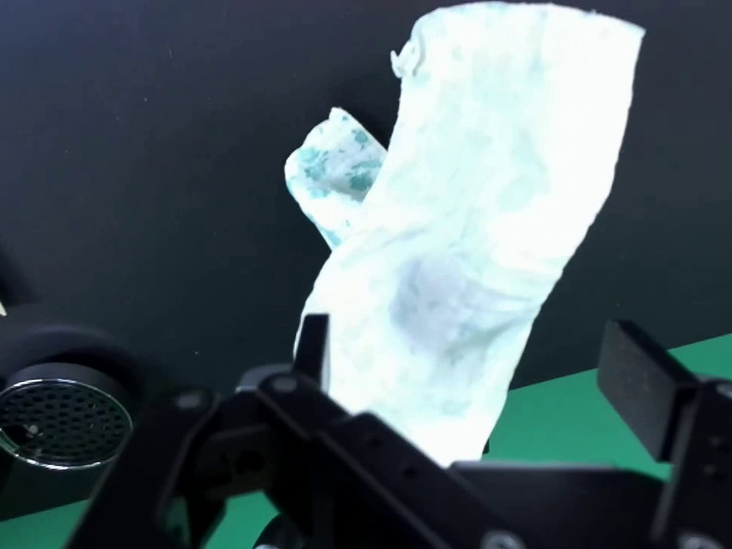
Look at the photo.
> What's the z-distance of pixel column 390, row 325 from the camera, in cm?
20.9 cm
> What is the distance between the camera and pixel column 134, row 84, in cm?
29.1 cm
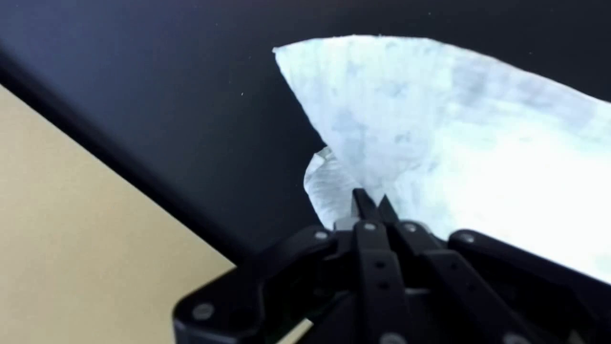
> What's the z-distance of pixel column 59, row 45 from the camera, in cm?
23.5 cm
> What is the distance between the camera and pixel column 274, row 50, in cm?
25.7 cm
